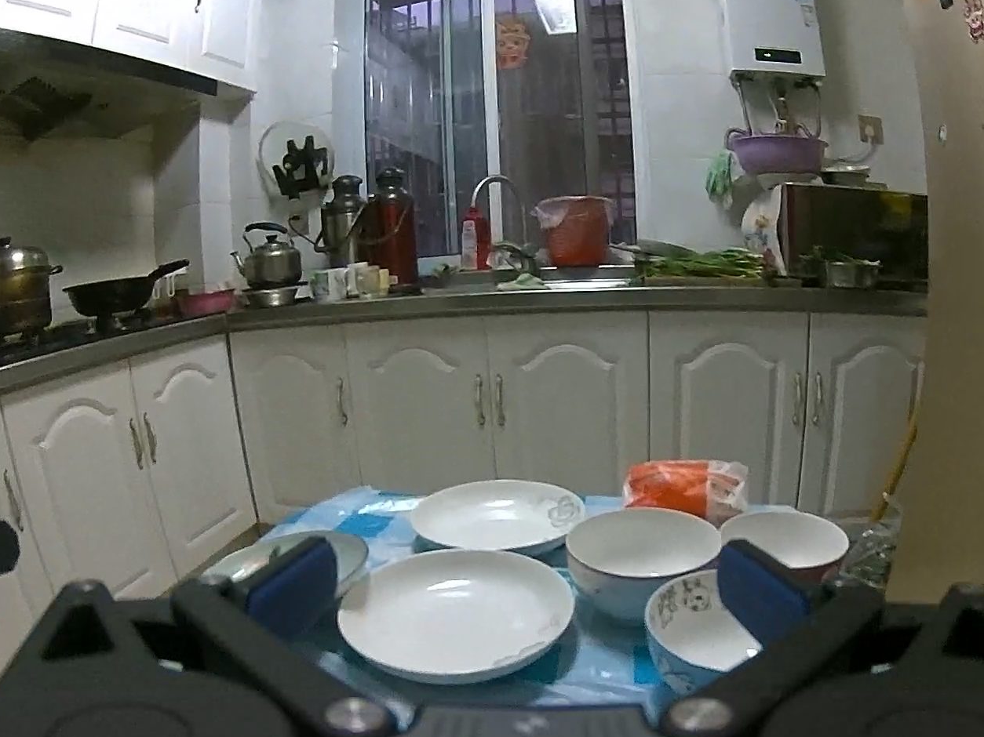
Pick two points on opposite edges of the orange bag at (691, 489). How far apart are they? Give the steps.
True span ≈ 10.7 cm
Edges: (626, 483), (744, 495)
Span in pixels = √((744 - 626)² + (495 - 483)²) = 119 px
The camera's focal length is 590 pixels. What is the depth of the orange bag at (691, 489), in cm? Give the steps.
Distance from the camera = focal length × true span / span in pixels = 590 × 10.7 / 119 = 53.1 cm
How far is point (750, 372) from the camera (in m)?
1.254
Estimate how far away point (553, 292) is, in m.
1.271
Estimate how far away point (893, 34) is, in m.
1.341
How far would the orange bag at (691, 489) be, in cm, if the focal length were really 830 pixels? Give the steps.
Distance from the camera = focal length × true span / span in pixels = 830 × 10.7 / 119 = 74.6 cm
